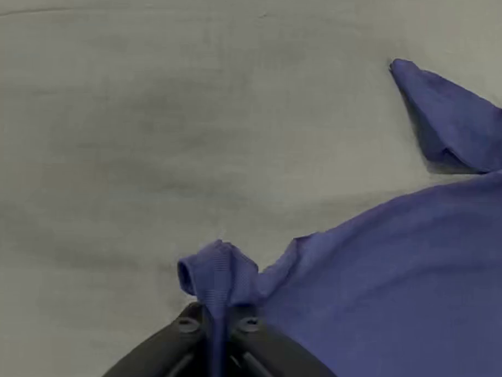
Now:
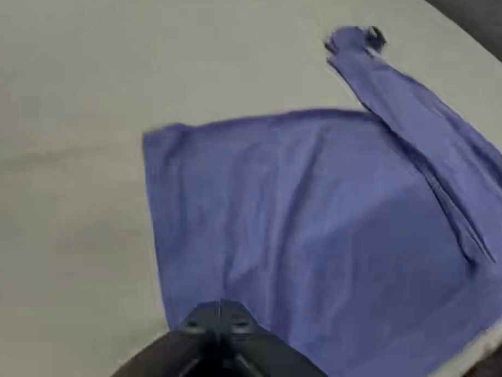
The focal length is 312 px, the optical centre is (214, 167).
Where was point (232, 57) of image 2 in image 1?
[379, 57]
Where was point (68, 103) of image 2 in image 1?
[52, 99]
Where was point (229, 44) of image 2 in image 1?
[371, 26]
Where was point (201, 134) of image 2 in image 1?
[320, 260]
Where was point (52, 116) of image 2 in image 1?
[16, 124]
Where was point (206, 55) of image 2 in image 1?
[336, 38]
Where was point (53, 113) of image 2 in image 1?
[20, 118]
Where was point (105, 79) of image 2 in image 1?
[137, 49]
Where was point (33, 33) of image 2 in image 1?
out of view
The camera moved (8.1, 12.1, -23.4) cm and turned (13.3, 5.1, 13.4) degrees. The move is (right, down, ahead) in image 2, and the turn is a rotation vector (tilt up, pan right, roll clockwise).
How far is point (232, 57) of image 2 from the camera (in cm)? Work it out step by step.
Match in image 1: (379, 57)
Lens distortion: too large to triangulate
Estimated depth ≈ 52.8 cm
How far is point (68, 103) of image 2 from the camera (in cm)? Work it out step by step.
Match in image 1: (52, 99)
Lens distortion: too large to triangulate
Estimated depth ≈ 42.7 cm
